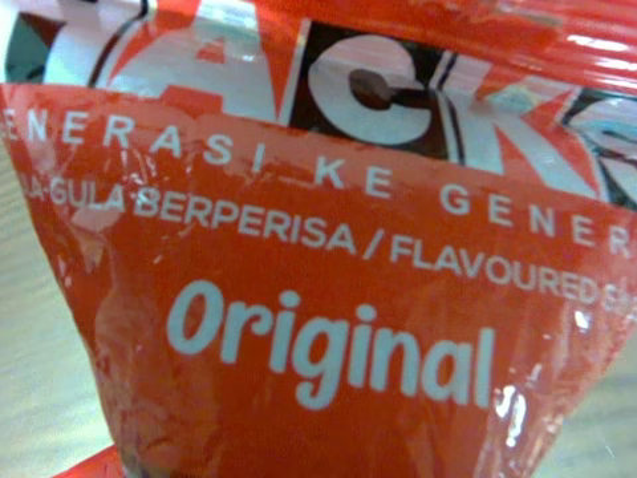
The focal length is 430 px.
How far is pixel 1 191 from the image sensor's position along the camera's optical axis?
0.16 m

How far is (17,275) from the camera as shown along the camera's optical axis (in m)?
0.17

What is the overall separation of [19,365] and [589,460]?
9.95 inches

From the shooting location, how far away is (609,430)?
19.0 centimetres

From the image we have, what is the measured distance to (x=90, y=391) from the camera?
182mm

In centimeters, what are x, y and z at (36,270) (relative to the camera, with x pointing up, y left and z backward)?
(-1.2, 11.2, -16.6)

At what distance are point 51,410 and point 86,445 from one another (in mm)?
23

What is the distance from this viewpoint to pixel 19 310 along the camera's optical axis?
17.1 centimetres

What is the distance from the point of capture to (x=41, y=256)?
0.17 meters

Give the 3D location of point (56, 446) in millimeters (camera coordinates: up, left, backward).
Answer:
(-94, 119, -190)

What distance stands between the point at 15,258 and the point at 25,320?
2.7 cm

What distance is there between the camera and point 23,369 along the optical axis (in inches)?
7.04

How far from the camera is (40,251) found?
6.47 inches

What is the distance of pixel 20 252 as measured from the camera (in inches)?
6.47

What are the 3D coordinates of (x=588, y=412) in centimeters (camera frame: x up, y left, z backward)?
(-7.4, -11.6, -18.7)
